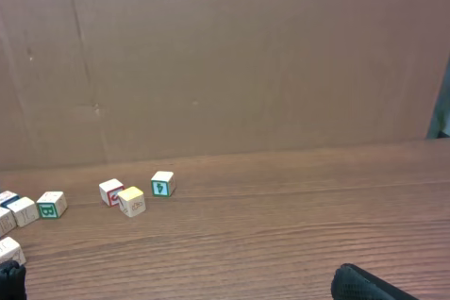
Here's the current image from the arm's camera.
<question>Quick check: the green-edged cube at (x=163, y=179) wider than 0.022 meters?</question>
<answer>Yes.</answer>
